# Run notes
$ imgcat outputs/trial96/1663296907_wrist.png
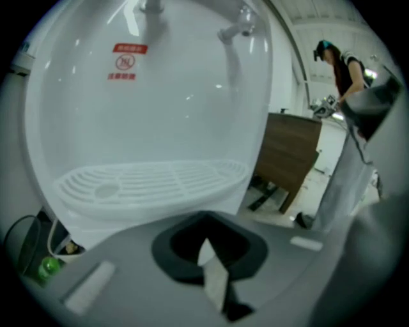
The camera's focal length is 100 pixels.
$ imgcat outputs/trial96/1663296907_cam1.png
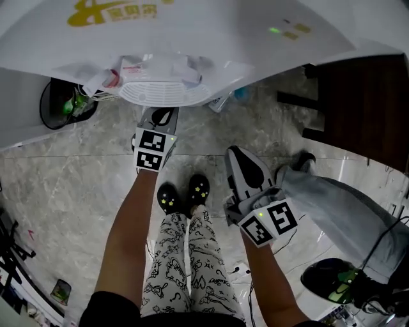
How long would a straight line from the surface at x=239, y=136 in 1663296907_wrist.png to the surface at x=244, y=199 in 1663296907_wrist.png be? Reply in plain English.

Close to 29.4 inches.

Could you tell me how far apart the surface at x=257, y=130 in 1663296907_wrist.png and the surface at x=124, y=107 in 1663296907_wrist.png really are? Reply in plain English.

Roughly 6.7 inches in a straight line.

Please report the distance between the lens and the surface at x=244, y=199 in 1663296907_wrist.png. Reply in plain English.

Roughly 29.5 inches.

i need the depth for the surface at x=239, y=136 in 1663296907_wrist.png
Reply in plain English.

The surface at x=239, y=136 in 1663296907_wrist.png sits about 5.8 inches away.

